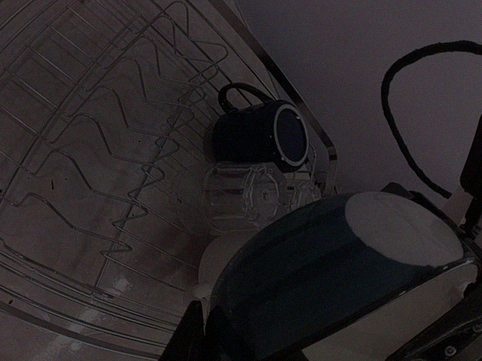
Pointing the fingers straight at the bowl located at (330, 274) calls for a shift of 2 centimeters to the right and 3 centimeters up.
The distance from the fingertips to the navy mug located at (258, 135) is 22 centimeters.
